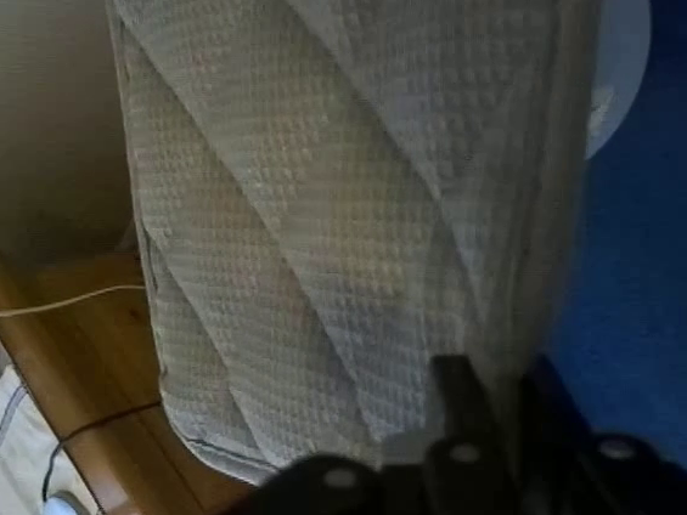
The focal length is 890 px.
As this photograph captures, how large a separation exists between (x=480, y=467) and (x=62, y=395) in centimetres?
119.1

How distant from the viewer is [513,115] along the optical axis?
0.537ft

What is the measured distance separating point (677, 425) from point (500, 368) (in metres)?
0.219

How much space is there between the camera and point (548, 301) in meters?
0.161

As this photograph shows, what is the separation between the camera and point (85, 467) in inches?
47.53

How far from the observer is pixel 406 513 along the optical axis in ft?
0.396

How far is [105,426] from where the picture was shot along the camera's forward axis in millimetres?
1214

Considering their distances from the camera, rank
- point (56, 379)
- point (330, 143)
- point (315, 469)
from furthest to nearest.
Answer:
point (56, 379), point (330, 143), point (315, 469)

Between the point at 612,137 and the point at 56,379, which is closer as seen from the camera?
the point at 612,137

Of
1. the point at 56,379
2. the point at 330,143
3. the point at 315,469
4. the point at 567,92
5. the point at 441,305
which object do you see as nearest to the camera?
the point at 315,469

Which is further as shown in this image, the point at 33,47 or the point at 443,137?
the point at 33,47

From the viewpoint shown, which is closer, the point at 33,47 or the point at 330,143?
the point at 330,143

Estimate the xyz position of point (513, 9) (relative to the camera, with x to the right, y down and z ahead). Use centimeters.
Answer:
(3.1, -4.5, 16.4)

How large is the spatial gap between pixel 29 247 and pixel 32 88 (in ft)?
1.476

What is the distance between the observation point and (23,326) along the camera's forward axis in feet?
4.167

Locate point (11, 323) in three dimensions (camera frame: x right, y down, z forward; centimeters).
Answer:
(-47.6, 9.6, 126.9)

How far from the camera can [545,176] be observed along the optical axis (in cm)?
15.8

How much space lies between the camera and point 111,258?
1466mm

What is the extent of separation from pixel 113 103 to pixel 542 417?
152.0 centimetres

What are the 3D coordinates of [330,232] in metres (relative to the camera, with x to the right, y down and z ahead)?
(-0.003, -0.006, 0.210)

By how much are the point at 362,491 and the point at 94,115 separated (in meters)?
1.543

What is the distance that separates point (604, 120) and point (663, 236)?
0.215ft

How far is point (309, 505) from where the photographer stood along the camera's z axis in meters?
0.111
